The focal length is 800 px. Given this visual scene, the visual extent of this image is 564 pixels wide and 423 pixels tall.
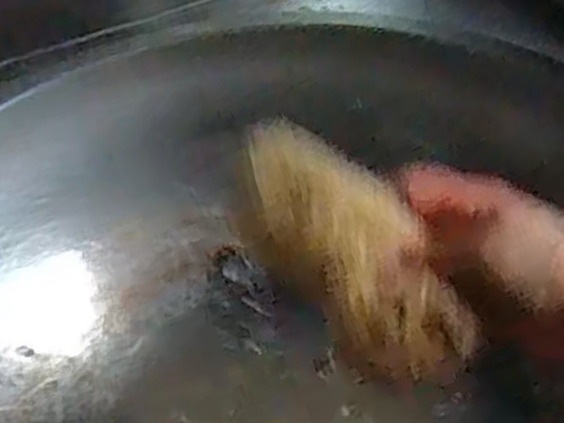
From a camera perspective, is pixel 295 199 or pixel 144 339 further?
pixel 144 339

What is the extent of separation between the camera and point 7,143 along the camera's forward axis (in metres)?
0.917

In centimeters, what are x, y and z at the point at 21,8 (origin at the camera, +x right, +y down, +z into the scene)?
(-39.3, -30.5, 120.6)

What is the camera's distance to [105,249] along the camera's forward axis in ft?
3.145

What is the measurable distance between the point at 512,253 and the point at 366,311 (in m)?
0.071

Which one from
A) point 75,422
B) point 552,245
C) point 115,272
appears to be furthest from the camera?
point 115,272

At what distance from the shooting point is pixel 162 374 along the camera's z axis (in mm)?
911

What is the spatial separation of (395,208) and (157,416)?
0.574 m

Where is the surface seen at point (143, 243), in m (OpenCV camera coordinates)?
(-0.170, 0.039, 0.982)

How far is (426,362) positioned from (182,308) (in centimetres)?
62.7

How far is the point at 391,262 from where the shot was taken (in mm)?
372

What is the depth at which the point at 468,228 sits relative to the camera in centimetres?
36.9

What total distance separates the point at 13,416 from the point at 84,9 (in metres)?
0.669

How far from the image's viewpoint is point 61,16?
1.236m

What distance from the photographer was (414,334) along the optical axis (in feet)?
1.175

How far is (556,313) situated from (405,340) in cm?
6.6

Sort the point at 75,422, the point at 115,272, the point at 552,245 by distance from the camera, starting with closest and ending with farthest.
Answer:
1. the point at 552,245
2. the point at 75,422
3. the point at 115,272

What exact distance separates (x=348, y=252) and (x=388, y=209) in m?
0.031

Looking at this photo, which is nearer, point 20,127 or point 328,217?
point 328,217

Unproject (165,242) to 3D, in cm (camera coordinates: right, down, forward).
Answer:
(-14.5, 3.8, 99.1)

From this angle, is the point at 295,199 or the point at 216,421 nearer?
the point at 295,199

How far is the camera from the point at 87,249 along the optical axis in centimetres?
94.9

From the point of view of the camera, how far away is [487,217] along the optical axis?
36.7 cm
